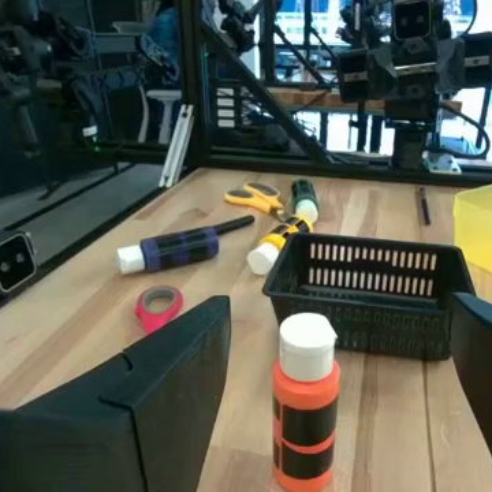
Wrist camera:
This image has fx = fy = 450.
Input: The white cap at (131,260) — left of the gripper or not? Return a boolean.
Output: True
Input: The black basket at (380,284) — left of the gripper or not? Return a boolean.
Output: False
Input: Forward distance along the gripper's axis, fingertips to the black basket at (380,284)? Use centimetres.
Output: About 27.7 cm.
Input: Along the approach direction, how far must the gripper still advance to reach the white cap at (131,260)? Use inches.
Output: About 11.8 in.
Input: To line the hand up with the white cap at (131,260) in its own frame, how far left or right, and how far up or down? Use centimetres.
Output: 17.8 cm to the left, 10.9 cm down.
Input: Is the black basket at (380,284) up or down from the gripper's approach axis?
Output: Down.
